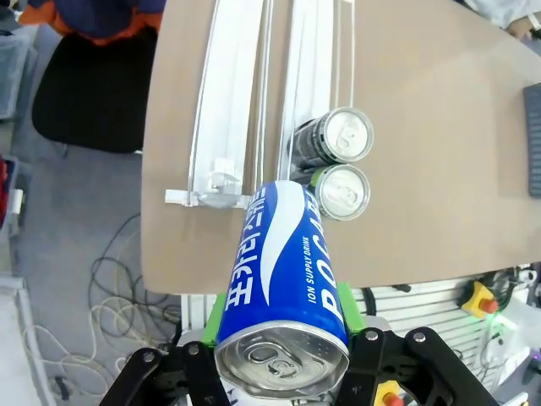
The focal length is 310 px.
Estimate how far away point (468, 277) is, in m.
0.684
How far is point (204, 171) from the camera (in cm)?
40.0
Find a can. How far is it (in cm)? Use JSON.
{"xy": [339, 137], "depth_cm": 28.8}
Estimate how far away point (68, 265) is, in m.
1.176
